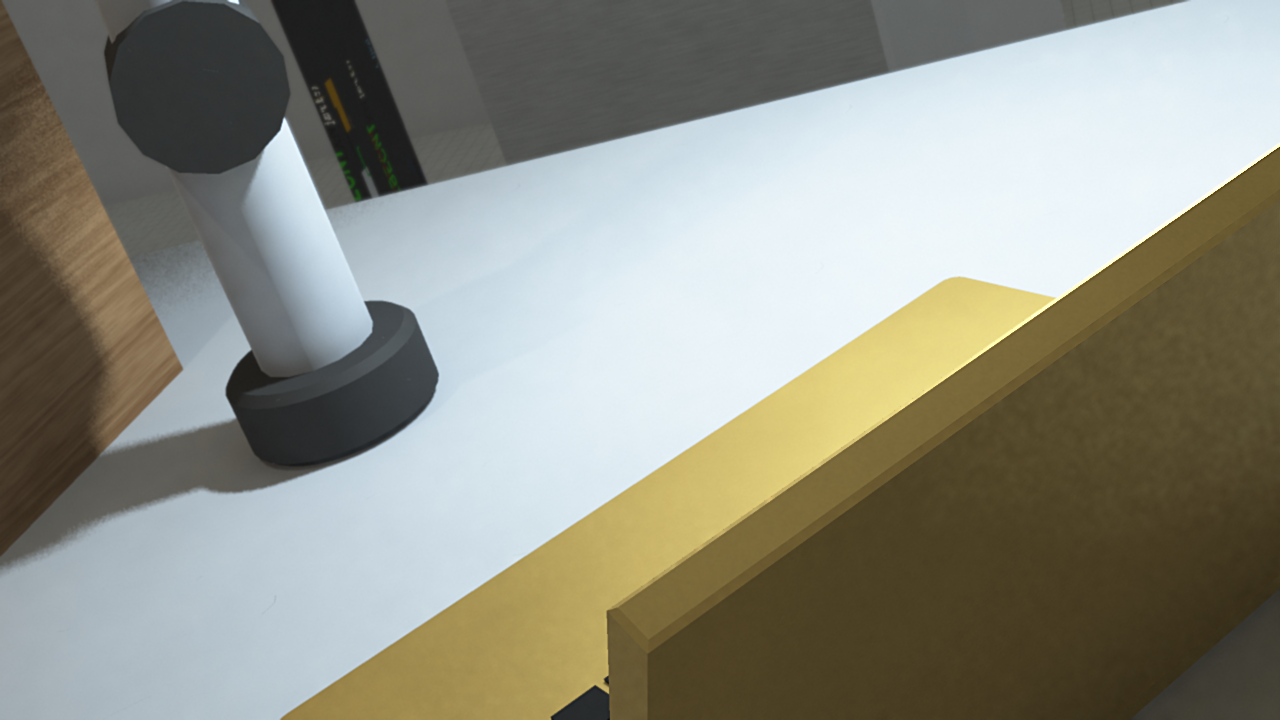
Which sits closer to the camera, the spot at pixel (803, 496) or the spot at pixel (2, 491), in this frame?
The spot at pixel (803, 496) sits closer.
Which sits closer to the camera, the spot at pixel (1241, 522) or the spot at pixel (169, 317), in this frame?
The spot at pixel (1241, 522) sits closer.
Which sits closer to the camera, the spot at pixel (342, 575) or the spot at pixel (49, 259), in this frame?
The spot at pixel (342, 575) sits closer.
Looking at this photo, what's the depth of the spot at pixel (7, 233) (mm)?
That's 734 mm.
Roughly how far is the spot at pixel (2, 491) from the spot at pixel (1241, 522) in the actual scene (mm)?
roughly 530 mm
